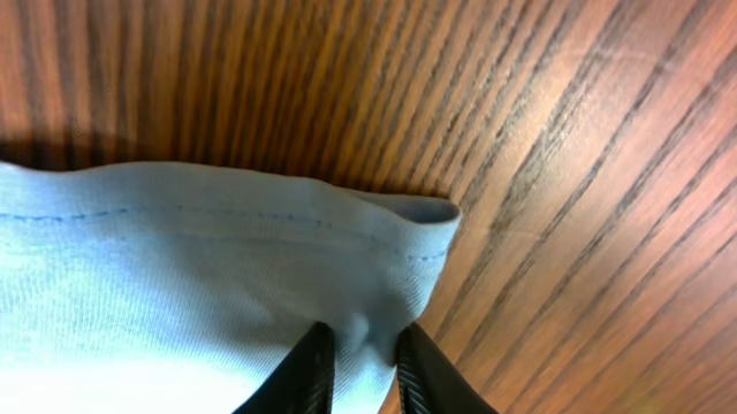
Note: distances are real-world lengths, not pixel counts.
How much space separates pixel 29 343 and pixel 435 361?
0.094 meters

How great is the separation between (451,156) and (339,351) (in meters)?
0.056

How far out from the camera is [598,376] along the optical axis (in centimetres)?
10.9

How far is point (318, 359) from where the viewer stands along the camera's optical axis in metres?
0.073

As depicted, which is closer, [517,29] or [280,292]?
[517,29]

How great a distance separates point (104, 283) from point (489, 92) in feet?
0.285

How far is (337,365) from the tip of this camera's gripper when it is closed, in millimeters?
9

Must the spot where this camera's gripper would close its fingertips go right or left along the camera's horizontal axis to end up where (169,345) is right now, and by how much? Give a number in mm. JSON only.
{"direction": "left", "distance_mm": 47}

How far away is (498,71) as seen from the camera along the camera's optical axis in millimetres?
64

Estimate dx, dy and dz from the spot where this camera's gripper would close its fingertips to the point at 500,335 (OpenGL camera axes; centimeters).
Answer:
(3.6, 0.1, -0.3)

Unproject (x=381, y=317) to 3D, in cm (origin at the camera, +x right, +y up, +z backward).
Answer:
(0.4, -2.7, -8.9)

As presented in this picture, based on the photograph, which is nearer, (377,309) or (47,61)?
(47,61)

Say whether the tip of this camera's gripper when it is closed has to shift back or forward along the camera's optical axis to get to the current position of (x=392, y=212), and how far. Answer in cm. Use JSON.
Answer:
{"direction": "back", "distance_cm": 1.9}

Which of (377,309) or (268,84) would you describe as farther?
(377,309)

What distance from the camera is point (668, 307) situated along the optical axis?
3.74 inches

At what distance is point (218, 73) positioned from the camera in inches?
2.50

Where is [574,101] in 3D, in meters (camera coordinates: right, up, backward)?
(0.038, 0.019, -0.067)

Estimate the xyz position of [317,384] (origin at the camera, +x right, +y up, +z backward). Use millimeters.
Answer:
(-9, -35, -72)

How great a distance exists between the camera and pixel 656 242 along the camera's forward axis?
8.4 cm

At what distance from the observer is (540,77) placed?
65 mm

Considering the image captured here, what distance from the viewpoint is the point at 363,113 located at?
2.65 inches

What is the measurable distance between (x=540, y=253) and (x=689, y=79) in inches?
1.66

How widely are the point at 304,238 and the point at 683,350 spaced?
0.110 meters

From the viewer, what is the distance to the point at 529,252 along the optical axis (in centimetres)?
8.4

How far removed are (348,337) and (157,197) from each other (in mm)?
53
